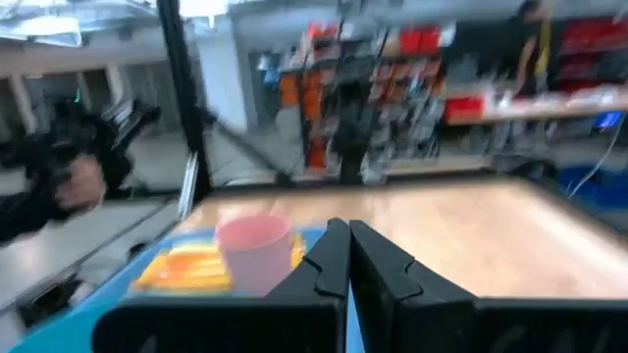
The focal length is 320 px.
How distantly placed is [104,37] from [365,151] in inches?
174.96

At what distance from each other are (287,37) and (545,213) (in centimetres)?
395.1

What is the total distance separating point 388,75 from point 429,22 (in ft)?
5.464

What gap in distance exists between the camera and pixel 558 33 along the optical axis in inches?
127.89

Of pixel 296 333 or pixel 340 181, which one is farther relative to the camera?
pixel 340 181

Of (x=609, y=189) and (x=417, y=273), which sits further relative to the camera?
(x=609, y=189)

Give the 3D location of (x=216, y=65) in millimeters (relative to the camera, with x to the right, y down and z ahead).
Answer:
(-1337, -1543, 4298)

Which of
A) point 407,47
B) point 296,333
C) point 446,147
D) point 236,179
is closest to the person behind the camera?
point 296,333

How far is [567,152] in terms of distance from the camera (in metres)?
3.274

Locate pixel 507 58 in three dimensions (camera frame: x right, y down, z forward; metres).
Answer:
(2.019, -1.265, 3.308)

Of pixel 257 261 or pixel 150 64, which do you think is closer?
pixel 257 261

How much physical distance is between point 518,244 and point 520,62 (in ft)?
11.934

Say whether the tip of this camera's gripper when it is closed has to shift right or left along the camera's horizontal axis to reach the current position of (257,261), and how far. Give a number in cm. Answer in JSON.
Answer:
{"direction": "left", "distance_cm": 6.9}

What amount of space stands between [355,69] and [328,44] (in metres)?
2.264

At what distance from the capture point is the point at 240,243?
38.2 cm

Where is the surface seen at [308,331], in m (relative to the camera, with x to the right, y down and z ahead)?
(-0.001, 0.017, 0.035)

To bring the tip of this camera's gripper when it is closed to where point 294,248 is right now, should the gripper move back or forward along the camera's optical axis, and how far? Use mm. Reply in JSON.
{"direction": "forward", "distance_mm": 394}

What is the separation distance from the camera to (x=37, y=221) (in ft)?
1.402

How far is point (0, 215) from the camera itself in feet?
1.314

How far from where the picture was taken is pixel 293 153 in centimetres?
306.6

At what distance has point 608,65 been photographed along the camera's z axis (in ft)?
10.721

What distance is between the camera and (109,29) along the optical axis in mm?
3874

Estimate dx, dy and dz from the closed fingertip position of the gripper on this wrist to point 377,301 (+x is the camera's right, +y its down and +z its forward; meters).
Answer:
(0.003, 0.008, -0.040)

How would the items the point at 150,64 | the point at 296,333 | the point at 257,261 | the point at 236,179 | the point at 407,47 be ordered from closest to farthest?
1. the point at 296,333
2. the point at 257,261
3. the point at 236,179
4. the point at 407,47
5. the point at 150,64

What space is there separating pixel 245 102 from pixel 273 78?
50.2 cm

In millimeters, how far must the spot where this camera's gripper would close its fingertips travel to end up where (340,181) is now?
675

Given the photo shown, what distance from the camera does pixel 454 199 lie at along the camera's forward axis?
65.0 cm
